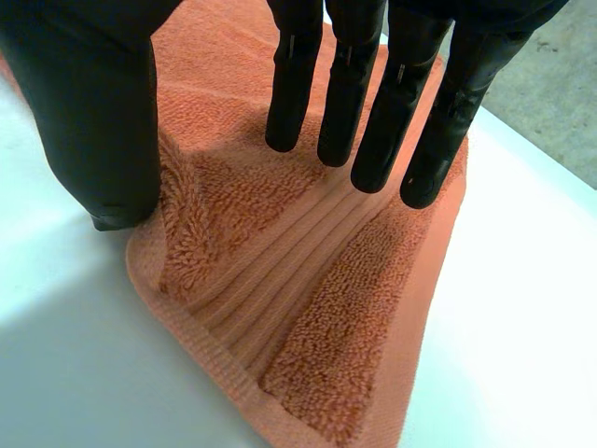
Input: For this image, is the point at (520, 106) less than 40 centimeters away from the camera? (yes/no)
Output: No.
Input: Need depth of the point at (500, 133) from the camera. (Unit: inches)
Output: ~19.6 inches.
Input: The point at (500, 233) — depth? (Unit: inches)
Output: ~9.9 inches.
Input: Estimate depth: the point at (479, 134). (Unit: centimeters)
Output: ~42.1 centimeters.
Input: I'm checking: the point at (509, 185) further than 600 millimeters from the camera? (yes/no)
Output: No.
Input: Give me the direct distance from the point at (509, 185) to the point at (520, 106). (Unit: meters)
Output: ~0.295 meters.
